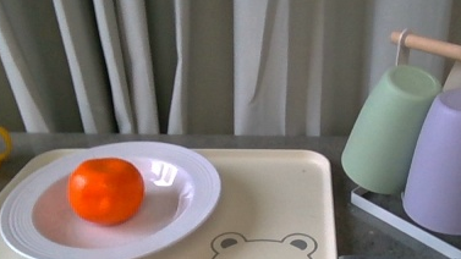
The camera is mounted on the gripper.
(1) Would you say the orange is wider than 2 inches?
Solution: Yes
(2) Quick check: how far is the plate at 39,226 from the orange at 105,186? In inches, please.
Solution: 3.1
